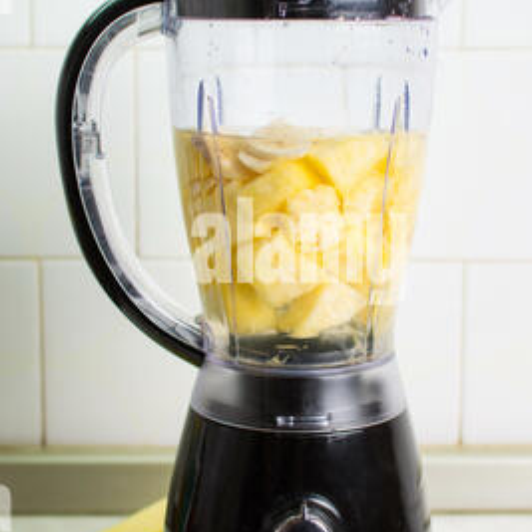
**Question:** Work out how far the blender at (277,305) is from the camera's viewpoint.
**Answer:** 82 centimeters

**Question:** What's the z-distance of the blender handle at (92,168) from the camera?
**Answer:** 84 centimeters

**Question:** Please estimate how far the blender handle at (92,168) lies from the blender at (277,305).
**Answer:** 12 centimeters

